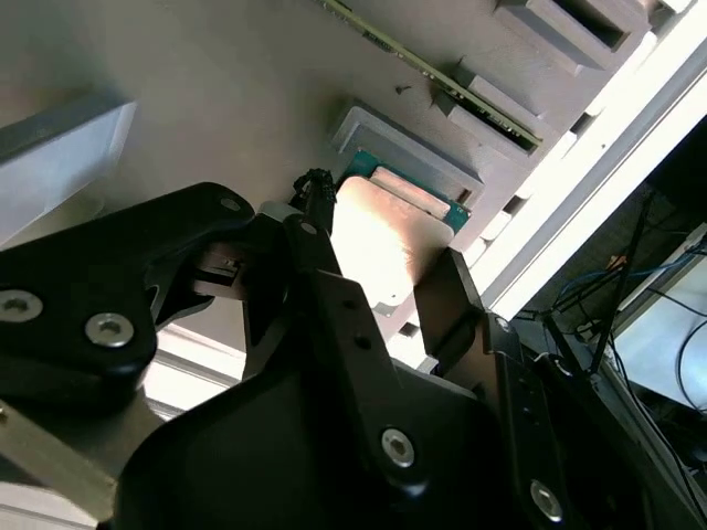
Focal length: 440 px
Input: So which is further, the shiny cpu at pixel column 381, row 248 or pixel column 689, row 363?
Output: Given the shiny cpu at pixel column 381, row 248 and pixel column 689, row 363, the farther one from the lens is pixel column 689, row 363.
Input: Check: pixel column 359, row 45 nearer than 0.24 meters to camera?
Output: Yes.
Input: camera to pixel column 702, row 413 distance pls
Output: Pixel column 702, row 413 has a depth from the camera of 1.341 meters.
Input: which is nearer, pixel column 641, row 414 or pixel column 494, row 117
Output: Of pixel column 641, row 414 and pixel column 494, row 117, the shallower in depth is pixel column 494, row 117.
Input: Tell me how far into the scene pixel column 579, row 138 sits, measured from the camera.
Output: Pixel column 579, row 138 lies at roughly 0.171 meters from the camera.
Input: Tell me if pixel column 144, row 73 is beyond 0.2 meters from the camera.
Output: No.
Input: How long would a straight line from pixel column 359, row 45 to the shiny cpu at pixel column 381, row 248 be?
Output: Measured point to point, pixel column 359, row 45 and the shiny cpu at pixel column 381, row 248 are 0.069 meters apart.
